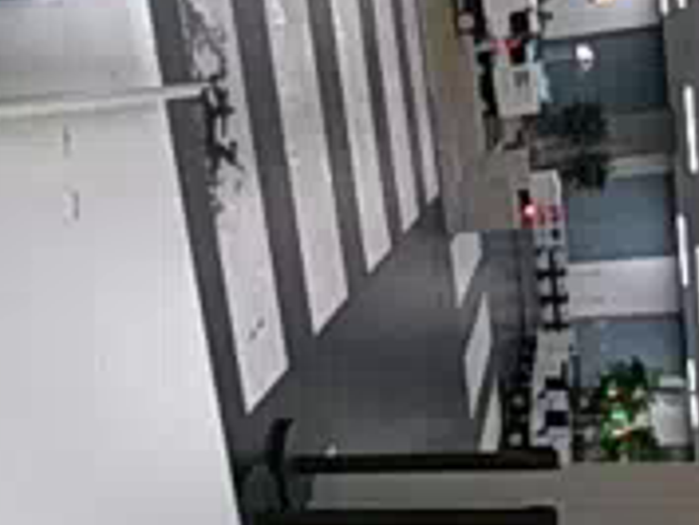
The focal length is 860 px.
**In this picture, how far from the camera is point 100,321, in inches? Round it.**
Roughly 20 inches.

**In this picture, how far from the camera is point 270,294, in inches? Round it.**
Roughly 115 inches.

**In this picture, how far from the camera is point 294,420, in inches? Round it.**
Roughly 118 inches.

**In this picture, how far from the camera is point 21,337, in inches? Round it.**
Roughly 17 inches.

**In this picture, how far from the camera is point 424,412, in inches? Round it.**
Roughly 211 inches.

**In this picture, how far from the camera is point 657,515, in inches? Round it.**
Roughly 106 inches.

